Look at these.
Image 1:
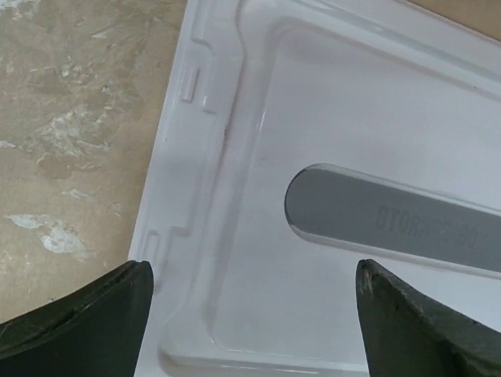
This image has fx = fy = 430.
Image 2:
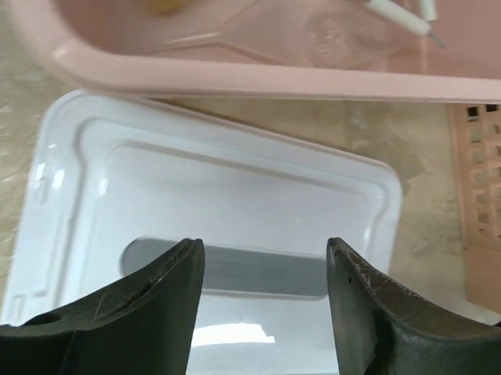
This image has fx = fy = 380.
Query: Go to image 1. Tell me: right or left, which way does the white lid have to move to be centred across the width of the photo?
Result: left
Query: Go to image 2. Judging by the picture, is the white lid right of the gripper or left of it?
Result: left
